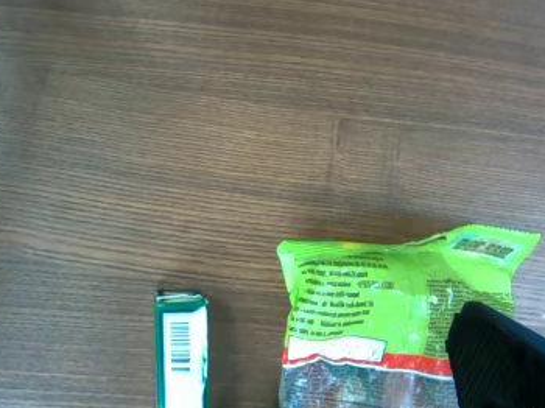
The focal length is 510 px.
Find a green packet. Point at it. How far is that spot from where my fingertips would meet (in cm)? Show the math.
Where the fingertips would meet: at (197, 331), depth ≈ 9.5 cm
Green packet: at (181, 306), depth ≈ 23.3 cm
Forward = object depth − fingertip depth = 23.3 − 9.5 = 13.8 cm
Right of the fingertips ≈ -0.9 cm
Down from the fingertips ≈ 3.7 cm
Straight-line distance = √(forward² + right² + down²) = √(13.8² + (-0.9)² + 3.7²) = 14.3 cm
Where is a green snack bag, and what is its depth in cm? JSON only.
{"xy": [379, 293], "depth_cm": 24.1}
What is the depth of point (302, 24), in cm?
29.2
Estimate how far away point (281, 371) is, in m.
0.266
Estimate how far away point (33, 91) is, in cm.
27.2
